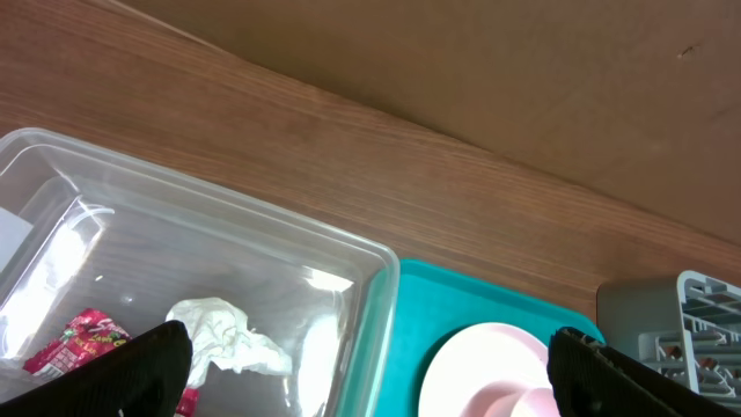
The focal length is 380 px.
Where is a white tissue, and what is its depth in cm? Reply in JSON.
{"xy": [227, 345], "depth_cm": 31.4}
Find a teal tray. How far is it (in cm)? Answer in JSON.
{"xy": [448, 301], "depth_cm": 43.1}
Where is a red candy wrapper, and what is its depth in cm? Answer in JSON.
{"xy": [94, 335], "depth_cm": 30.4}
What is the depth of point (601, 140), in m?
0.464
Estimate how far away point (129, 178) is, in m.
0.316
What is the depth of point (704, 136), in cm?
41.9
